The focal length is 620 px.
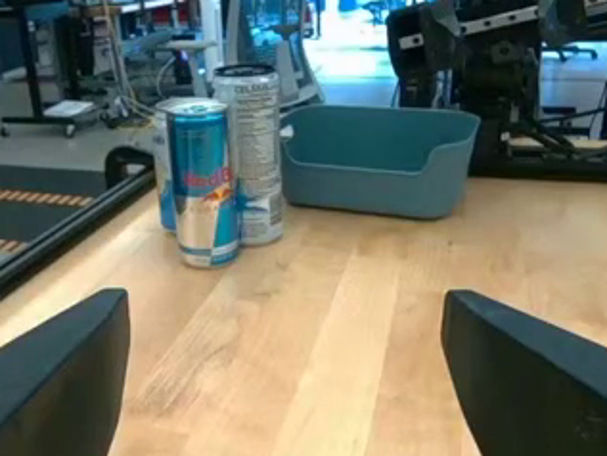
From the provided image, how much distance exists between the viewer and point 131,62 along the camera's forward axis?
413.0cm

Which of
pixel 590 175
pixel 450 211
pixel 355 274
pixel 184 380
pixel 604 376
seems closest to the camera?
pixel 604 376

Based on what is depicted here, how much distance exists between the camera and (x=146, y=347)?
1.480ft

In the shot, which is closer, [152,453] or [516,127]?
[152,453]

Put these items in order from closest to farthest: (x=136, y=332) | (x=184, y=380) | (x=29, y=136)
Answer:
(x=184, y=380) → (x=136, y=332) → (x=29, y=136)

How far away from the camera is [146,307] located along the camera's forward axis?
0.503 meters

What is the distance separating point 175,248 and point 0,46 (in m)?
4.772

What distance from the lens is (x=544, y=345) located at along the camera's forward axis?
8.8 centimetres

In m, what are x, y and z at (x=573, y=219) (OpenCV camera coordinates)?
(0.269, -0.009, 0.651)

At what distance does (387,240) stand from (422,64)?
0.172 m

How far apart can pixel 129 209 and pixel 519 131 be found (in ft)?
1.562

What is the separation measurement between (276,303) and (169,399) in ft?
0.454

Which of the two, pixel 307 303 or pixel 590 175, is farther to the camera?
pixel 590 175

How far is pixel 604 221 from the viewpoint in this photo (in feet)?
2.116

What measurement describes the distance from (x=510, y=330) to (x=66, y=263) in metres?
0.545

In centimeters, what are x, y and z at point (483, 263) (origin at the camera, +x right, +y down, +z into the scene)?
(15.7, 3.1, 56.5)

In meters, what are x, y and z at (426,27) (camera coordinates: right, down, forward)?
(0.110, -0.181, 0.568)

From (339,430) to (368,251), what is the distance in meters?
0.244

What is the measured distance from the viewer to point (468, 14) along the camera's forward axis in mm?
576

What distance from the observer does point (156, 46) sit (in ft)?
13.011

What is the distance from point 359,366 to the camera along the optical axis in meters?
0.430

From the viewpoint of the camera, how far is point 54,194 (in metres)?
2.976

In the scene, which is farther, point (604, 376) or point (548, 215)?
point (548, 215)
